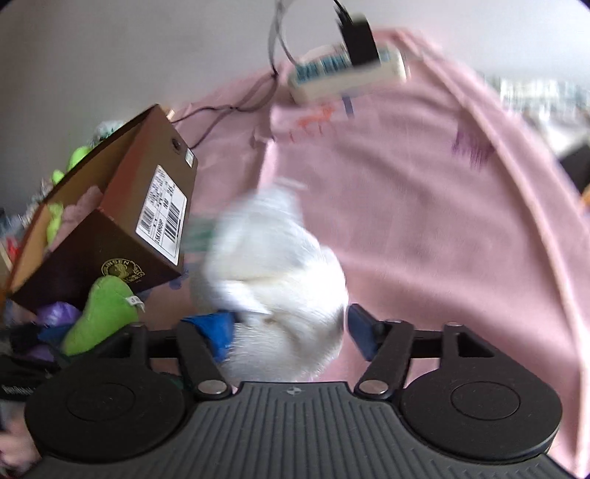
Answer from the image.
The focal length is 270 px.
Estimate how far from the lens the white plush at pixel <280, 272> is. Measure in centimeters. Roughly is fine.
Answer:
It's 12 cm away.
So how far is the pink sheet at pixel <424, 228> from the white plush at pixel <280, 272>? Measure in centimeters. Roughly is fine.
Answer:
Roughly 13 cm in a straight line.
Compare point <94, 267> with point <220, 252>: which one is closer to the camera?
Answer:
That's point <220, 252>.
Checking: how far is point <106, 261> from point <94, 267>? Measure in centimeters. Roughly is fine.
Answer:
Around 2 cm, point to point.
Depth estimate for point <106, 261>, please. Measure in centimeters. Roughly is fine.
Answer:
The depth is 21 cm.
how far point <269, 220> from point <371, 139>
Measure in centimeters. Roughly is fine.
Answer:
They're about 19 cm apart.
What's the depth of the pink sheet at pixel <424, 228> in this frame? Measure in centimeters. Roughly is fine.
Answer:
Somewhere near 20 cm.
